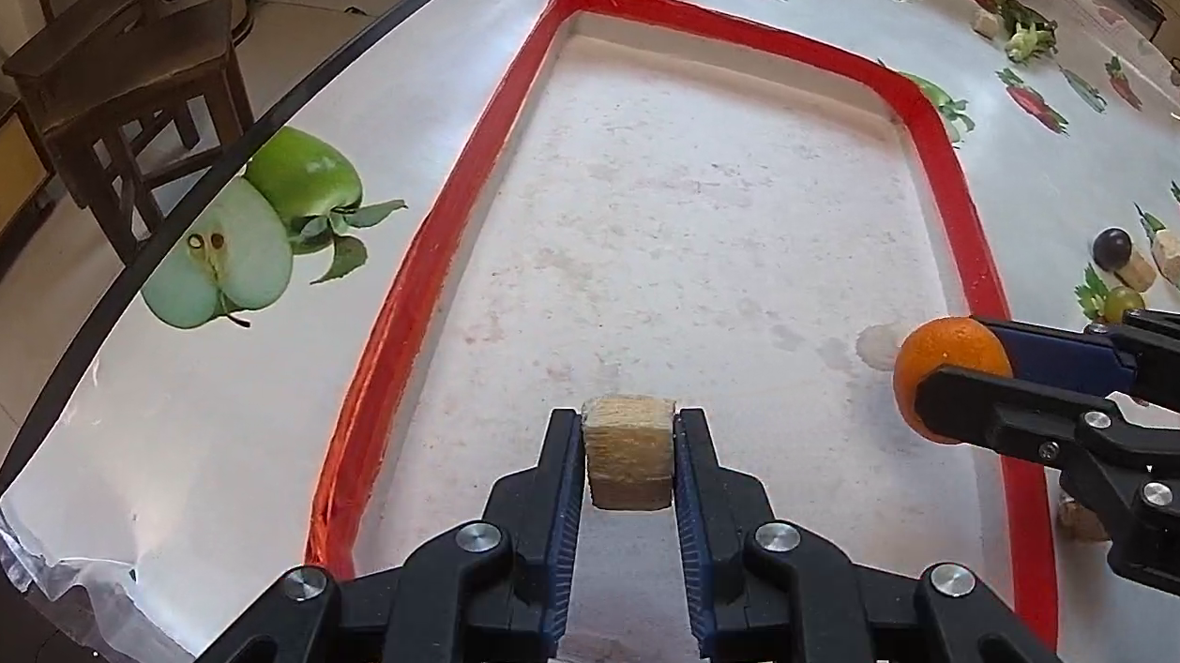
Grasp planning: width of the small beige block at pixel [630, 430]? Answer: around 1.7 centimeters
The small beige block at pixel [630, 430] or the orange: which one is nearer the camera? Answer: the small beige block
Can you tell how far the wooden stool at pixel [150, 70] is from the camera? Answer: around 65.1 centimeters
